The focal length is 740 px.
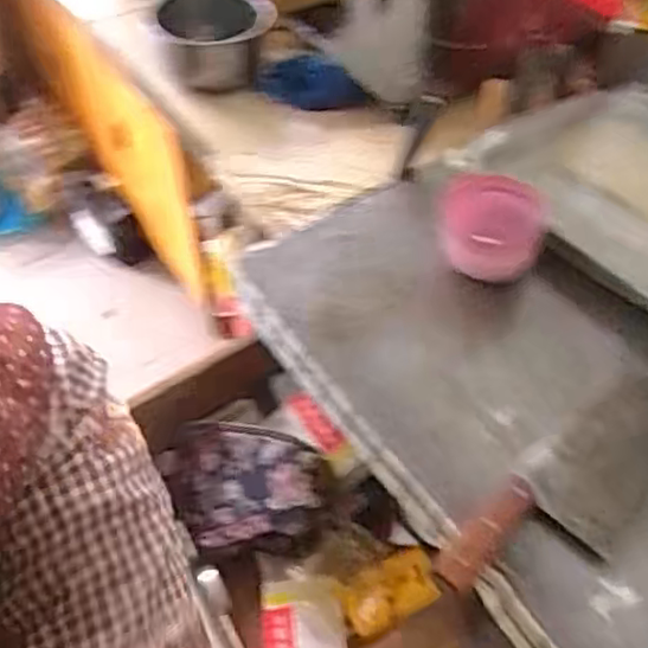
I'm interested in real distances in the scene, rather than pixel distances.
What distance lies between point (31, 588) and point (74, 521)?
0.096 ft

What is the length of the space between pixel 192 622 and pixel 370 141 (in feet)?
2.445

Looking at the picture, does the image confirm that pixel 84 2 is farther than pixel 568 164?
Yes

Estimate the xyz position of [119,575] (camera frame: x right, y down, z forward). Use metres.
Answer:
(-0.087, 0.107, 0.340)

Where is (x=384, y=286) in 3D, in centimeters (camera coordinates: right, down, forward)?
(6.7, -4.3, 81.5)

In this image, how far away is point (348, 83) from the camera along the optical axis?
1.050 m

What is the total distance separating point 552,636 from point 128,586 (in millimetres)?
379

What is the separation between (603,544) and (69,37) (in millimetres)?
1518

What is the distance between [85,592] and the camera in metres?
0.331

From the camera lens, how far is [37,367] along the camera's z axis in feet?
1.071

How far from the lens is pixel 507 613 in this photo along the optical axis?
0.597 metres

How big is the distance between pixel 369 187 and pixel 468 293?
21.0 centimetres

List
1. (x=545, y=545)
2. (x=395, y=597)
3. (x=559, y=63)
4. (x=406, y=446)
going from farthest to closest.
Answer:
(x=559, y=63)
(x=395, y=597)
(x=406, y=446)
(x=545, y=545)

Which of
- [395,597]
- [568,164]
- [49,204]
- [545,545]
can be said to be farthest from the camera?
[49,204]

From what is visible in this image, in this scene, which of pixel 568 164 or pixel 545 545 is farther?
pixel 568 164

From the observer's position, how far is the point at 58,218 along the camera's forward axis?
6.943 ft

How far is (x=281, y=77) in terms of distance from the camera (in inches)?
42.32

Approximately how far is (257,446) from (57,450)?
1.552 feet

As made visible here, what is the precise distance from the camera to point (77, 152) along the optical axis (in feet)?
6.479

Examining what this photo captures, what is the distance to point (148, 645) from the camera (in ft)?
1.083

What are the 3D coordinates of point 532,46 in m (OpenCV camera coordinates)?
(0.303, -0.404, 1.034)

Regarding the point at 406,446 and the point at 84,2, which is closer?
the point at 406,446

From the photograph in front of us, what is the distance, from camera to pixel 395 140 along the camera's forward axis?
3.180 ft
